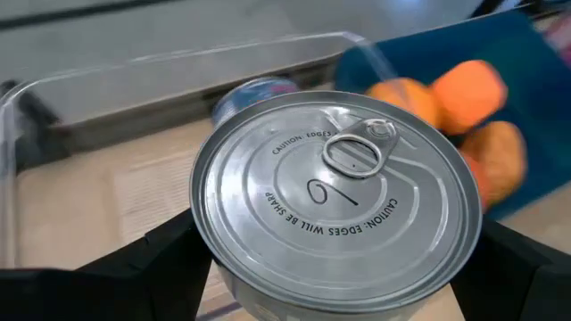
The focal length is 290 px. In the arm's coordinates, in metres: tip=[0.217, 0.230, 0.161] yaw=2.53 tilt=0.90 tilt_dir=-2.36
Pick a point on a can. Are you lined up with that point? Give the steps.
Can: pixel (337, 201)
Spot straight below the gripper: (314, 213)
Gap right in the image: about -0.004 m
Gap up in the image: about -0.009 m (measured in the arm's xy plane; from this camera angle, the point appears above the landing spot)
Image right, in the arm's axes = (cos(yaw), sin(yaw)) = (cos(2.53), sin(2.53)) = (-0.819, 0.574)
Image up, in the arm's axes = (-sin(yaw), cos(yaw)) = (-0.574, -0.819)
Move = gap right * image right + gap up * image up = -0.004 * (-0.819, 0.574) + (-0.009) * (-0.574, -0.819) = (0.008, 0.005) m
New position = tip + move = (0.217, 0.230) + (0.008, 0.005) = (0.225, 0.235) m
Length of the move = sqrt(0.008^2 + 0.005^2) = 0.009 m
Lined up (within 0.02 m)? 0.009 < 0.02, so yes
